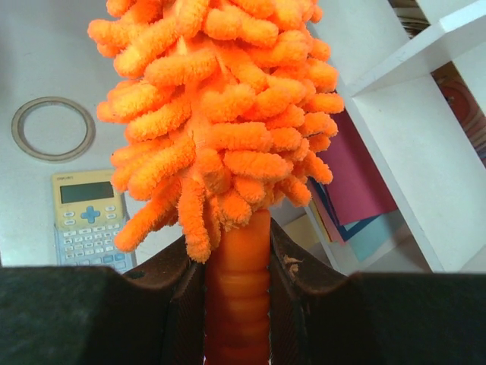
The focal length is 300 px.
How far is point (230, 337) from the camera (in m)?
0.100
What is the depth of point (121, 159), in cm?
9.9
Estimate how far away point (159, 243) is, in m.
0.408
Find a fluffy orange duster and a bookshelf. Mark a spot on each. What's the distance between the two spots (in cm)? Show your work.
Fluffy orange duster: pixel (225, 102), depth ≈ 8.3 cm
Bookshelf: pixel (433, 171), depth ≈ 29.2 cm
Offset in the image plane ≈ 19.2 cm
Depth offset = 29.2 - 8.3 = 20.9 cm
Total distance = sqrt(offset in the image plane^2 + depth offset^2) = sqrt(19.2^2 + 20.9^2) = 28.4 cm
